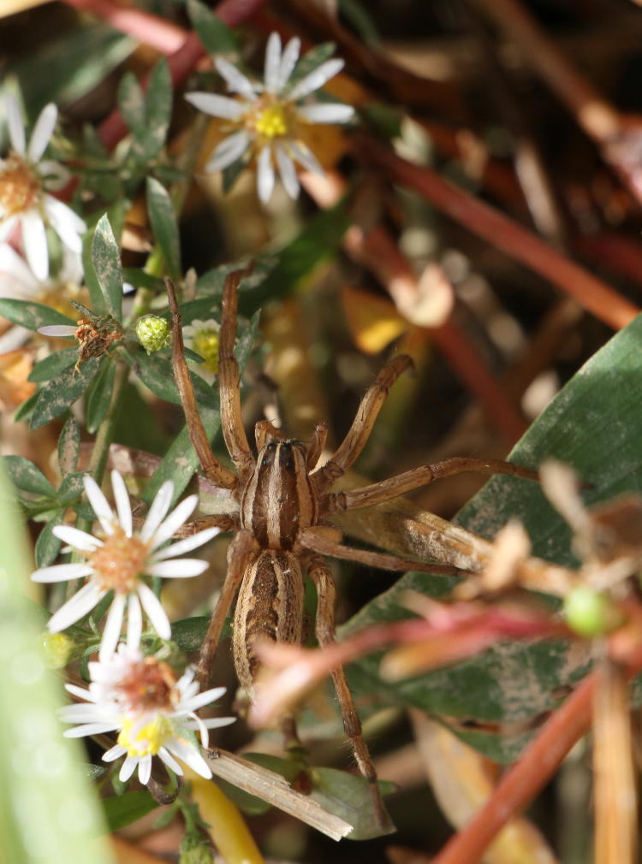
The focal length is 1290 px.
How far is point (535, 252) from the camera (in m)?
0.118
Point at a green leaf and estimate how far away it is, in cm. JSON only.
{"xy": [108, 267], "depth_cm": 9.1}
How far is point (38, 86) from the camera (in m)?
0.124
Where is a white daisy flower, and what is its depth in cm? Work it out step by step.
Location: (124, 563)
Endpoints: (57, 631), (173, 485)
Size in pixels = sqrt((173 - 57)^2 + (631 - 485)^2) = 186 px
True size ≈ 1.3 cm
Distance = focal length * true size / size in pixels = 1290 * 1.3 / 186 = 9.0 cm
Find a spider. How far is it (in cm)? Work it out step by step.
Location: (291, 517)
Endpoints: (240, 270), (382, 824)
Size in pixels = sqrt((382 - 240)^2 + (824 - 270)^2) = 572 px
True size ≈ 4.4 cm
Distance = focal length * true size / size in pixels = 1290 * 4.4 / 572 = 9.9 cm
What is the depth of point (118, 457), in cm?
10.2
